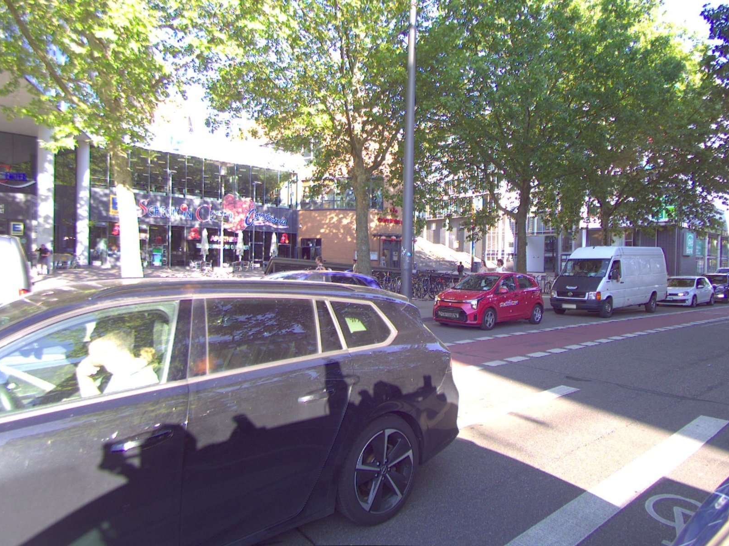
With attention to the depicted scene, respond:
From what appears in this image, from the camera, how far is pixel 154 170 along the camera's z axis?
47.7 meters

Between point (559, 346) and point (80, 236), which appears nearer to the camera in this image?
point (559, 346)

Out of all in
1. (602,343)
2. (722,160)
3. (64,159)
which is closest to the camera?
(602,343)

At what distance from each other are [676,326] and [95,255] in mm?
37814

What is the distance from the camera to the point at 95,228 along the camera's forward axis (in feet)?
117

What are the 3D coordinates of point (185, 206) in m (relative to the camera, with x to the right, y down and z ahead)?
(-15.72, -5.62, 39.67)

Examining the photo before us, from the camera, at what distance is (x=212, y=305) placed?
7.30ft

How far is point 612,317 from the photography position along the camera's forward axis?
1478cm

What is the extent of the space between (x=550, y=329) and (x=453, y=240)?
6930cm

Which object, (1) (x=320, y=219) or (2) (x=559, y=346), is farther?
(1) (x=320, y=219)

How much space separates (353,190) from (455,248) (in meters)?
62.5

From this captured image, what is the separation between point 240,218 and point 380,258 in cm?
1408

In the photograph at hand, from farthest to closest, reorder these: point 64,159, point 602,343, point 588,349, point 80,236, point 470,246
1. point 470,246
2. point 64,159
3. point 80,236
4. point 602,343
5. point 588,349

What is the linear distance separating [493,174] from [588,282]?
13.3 m

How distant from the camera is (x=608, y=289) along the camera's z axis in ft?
50.2

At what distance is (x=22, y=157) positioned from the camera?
36752mm

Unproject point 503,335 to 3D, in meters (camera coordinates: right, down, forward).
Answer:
(3.17, 1.37, 10.36)

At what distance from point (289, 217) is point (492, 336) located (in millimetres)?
37785

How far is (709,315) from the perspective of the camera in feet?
51.1

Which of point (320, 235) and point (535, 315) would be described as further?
point (320, 235)

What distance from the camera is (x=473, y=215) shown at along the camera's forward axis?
31379 millimetres

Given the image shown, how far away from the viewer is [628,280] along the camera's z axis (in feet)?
53.2

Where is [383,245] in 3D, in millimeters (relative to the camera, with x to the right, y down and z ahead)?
(1909, -2713, 45551)
